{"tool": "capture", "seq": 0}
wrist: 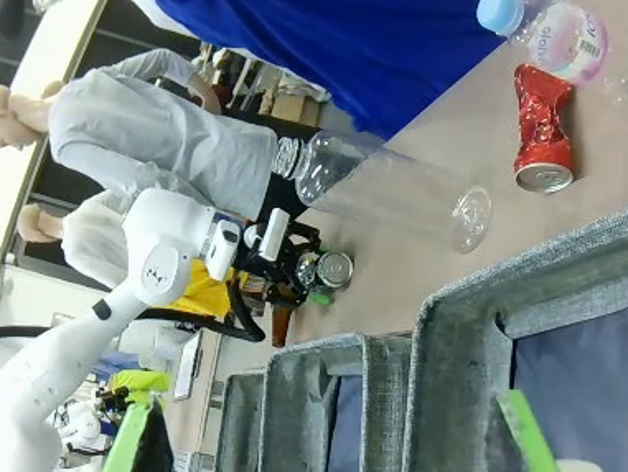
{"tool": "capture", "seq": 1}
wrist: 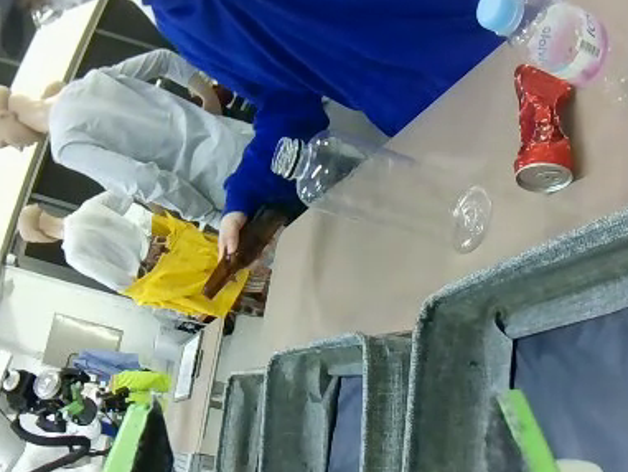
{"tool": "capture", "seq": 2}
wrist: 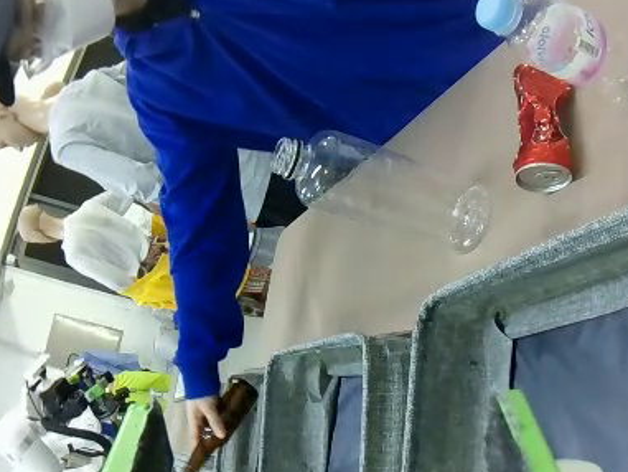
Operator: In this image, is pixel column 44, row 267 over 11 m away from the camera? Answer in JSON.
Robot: {"result": false}
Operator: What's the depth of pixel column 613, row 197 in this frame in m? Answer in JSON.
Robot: {"result_m": 0.451}
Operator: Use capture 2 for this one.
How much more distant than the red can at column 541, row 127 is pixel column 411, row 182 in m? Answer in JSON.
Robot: {"result_m": 0.116}
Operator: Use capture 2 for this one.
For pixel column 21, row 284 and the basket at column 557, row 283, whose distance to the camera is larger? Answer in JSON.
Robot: {"result": "pixel column 21, row 284"}
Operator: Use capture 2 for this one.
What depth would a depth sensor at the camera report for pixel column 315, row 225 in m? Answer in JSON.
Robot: {"result_m": 1.154}
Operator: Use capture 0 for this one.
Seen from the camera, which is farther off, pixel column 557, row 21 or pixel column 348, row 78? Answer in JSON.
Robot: {"result": "pixel column 348, row 78"}
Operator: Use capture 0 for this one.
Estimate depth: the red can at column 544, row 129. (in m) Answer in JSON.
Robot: {"result_m": 0.502}
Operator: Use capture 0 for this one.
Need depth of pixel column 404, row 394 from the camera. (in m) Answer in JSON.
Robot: {"result_m": 0.584}
